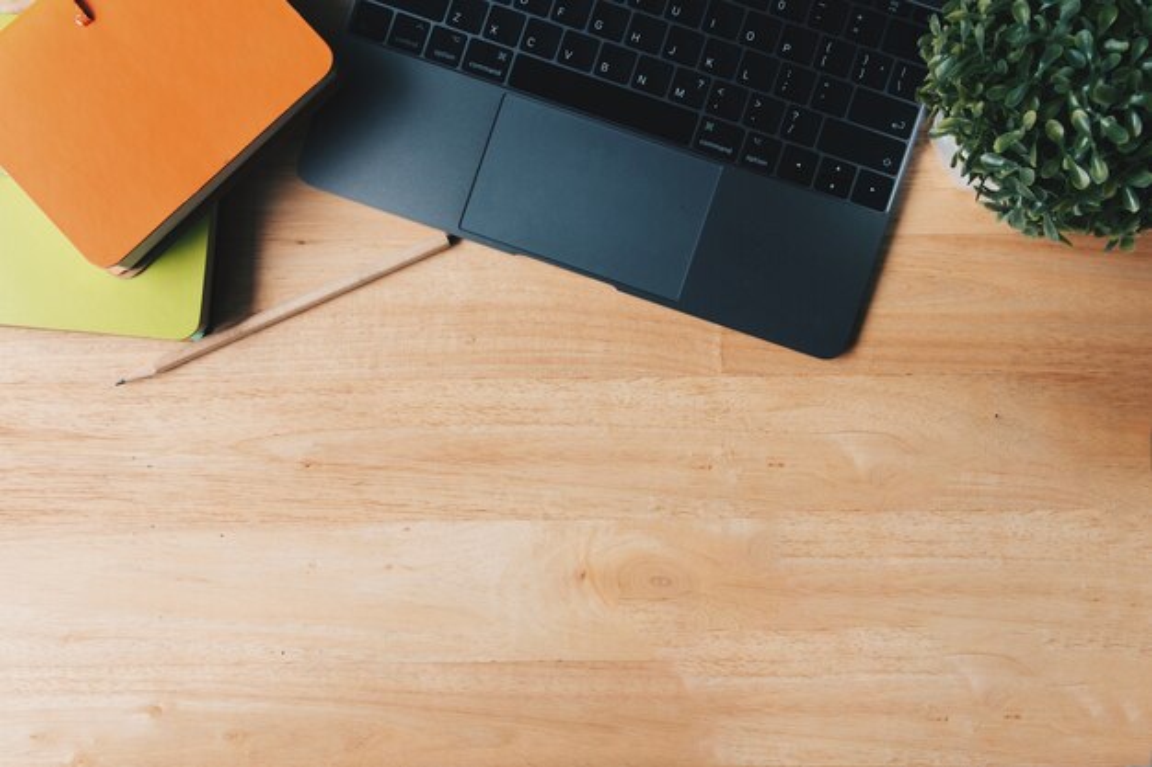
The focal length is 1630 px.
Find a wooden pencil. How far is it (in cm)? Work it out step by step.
Position in the image: (286, 311)
Edge pixels: (116, 385), (451, 241)
Apparent span = √((451 - 116)² + (385 - 241)²) = 365 px
Physical span ≈ 17.8 cm
Depth = focal length · physical span / apparent span = 1630 · 17.8 / 365 = 79.5 cm
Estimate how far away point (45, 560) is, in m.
0.797
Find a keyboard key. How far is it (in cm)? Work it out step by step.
Position in the image: (602, 100)
Edge pixels: (512, 68), (694, 131)
Apparent span = √((694 - 512)² + (131 - 68)²) = 193 px
Physical span ≈ 9.3 cm
Depth = focal length · physical span / apparent span = 1630 · 9.3 / 193 = 78.5 cm
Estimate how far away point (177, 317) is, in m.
0.785
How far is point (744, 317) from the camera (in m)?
0.789
